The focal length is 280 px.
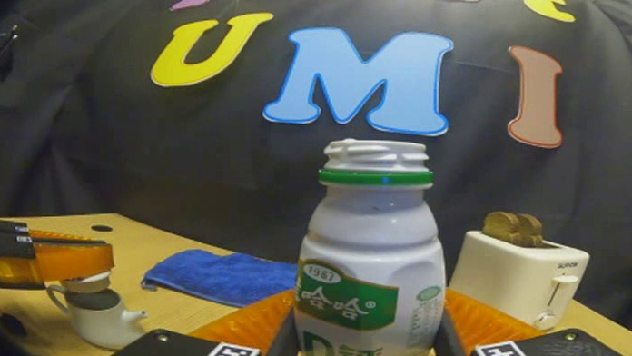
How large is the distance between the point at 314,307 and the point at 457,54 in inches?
24.24

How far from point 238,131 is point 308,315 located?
0.532 meters

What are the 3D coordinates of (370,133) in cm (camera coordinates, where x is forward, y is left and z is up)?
(51.8, -10.2, 9.9)

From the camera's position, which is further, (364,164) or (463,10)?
(463,10)

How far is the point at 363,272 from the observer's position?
0.265 ft

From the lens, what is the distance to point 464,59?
18.86 inches

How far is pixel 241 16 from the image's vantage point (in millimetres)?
573

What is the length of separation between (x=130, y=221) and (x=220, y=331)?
0.746 m

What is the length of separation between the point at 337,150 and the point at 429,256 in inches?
2.10

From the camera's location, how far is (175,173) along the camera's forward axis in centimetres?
60.8

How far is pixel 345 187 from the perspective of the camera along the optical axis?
9.0 centimetres

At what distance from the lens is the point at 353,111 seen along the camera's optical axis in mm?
523

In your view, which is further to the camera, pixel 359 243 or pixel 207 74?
pixel 207 74

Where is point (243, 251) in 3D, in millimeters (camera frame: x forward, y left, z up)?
(572, 162, -178)

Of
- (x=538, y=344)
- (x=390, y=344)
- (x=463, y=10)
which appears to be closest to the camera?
(x=538, y=344)

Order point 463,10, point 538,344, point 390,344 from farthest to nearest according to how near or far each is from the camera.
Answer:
point 463,10
point 390,344
point 538,344

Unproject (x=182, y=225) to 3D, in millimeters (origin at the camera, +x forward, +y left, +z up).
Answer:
(609, 336, -125)

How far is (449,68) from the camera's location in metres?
0.487

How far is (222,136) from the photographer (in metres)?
0.576

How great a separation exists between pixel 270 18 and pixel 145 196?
24.01 inches

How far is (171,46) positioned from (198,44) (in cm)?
11.0

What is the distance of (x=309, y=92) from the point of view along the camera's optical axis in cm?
53.8

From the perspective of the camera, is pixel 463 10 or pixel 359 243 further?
pixel 463 10
